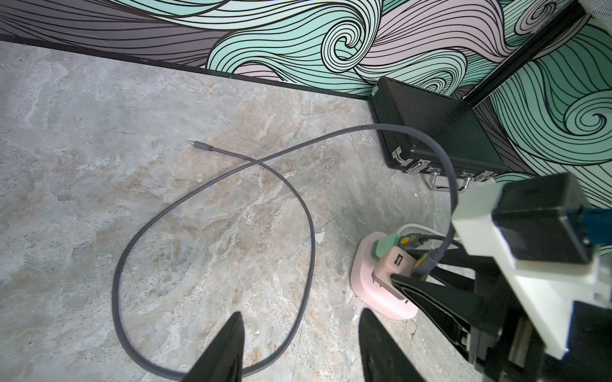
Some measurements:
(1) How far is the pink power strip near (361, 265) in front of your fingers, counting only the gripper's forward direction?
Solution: 16.5 cm
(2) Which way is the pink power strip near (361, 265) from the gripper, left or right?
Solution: Right
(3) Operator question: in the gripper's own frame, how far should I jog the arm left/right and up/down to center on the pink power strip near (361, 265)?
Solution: 8.4 cm to the right / 13.0 cm down
